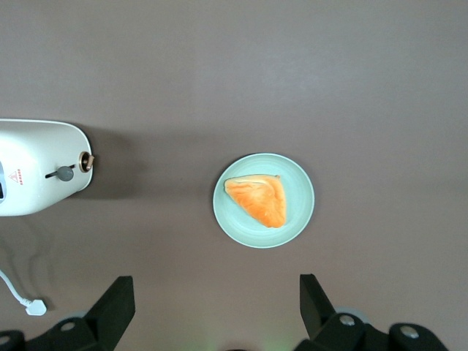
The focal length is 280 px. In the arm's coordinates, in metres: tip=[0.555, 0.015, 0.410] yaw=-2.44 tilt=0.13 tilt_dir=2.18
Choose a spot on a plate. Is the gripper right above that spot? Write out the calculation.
Plate: pixel (300, 190)
Where the gripper would land: (235, 150)
Offset right in the picture ≈ 0.128 m
Offset up in the picture ≈ -0.081 m
Picture right, in the arm's axes = (cos(yaw), sin(yaw)) = (cos(-2.44), sin(-2.44)) = (-0.764, -0.645)
Picture up, in the arm's axes = (-sin(yaw), cos(yaw)) = (0.645, -0.764)
Move = offset right * picture right + offset up * picture up = 0.128 * (-0.764, -0.645) + (-0.081) * (0.645, -0.764) = (-0.150, -0.021) m
Target = tip + move = (0.555, 0.015) + (-0.150, -0.021) = (0.405, -0.006) m
Distance to move = sqrt((-0.150)^2 + (-0.021)^2) = 0.151 m
Lined up (within 0.02 m)? 0.151 >= 0.02, so no
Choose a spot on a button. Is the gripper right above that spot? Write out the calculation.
Button: pixel (64, 173)
Where the gripper would land: (235, 150)
Offset right in the picture ≈ -0.261 m
Offset up in the picture ≈ -0.008 m
Picture right, in the arm's axes = (cos(yaw), sin(yaw)) = (cos(-2.44), sin(-2.44)) = (-0.764, -0.645)
Picture up, in the arm's axes = (-sin(yaw), cos(yaw)) = (0.645, -0.764)
Move = offset right * picture right + offset up * picture up = -0.261 * (-0.764, -0.645) + (-0.008) * (0.645, -0.764) = (0.194, 0.174) m
Target = tip + move = (0.555, 0.015) + (0.194, 0.174) = (0.749, 0.189) m
Distance to move = sqrt(0.194^2 + 0.174^2) = 0.261 m
Lined up (within 0.02 m)? 0.261 >= 0.02, so no
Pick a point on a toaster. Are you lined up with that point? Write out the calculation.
Toaster: pixel (36, 168)
Where the gripper would land: (235, 150)
Offset right in the picture ≈ -0.284 m
Offset up in the picture ≈ 0.006 m, after correcting for the viewing angle (in raw pixels, the point is below the landing spot)
Picture right, in the arm's axes = (cos(yaw), sin(yaw)) = (cos(-2.44), sin(-2.44)) = (-0.764, -0.645)
Picture up, in the arm's axes = (-sin(yaw), cos(yaw)) = (0.645, -0.764)
Move = offset right * picture right + offset up * picture up = -0.284 * (-0.764, -0.645) + 0.006 * (0.645, -0.764) = (0.221, 0.179) m
Target = tip + move = (0.555, 0.015) + (0.221, 0.179) = (0.776, 0.194) m
Distance to move = sqrt(0.221^2 + 0.179^2) = 0.284 m
Lined up (within 0.02 m)? 0.284 >= 0.02, so no
